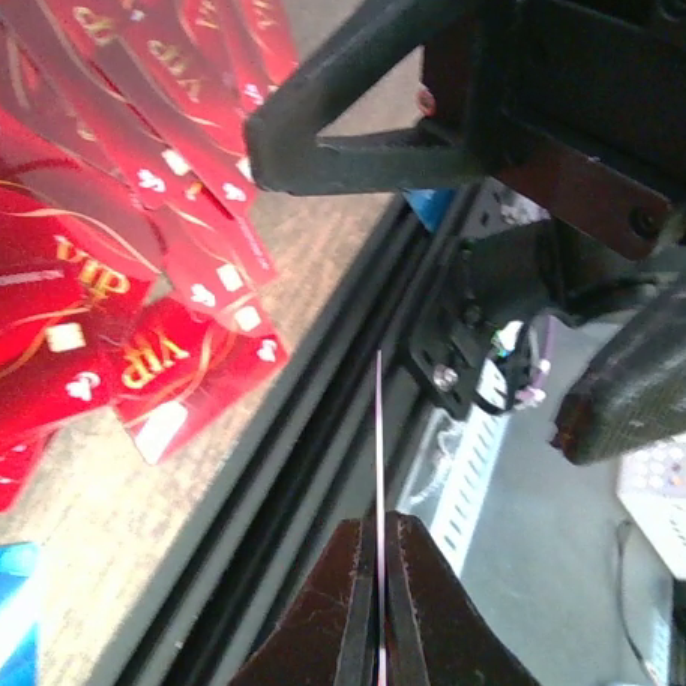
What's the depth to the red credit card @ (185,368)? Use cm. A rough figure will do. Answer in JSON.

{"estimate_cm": 24}

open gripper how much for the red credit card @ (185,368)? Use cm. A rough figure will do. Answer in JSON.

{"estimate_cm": 5}

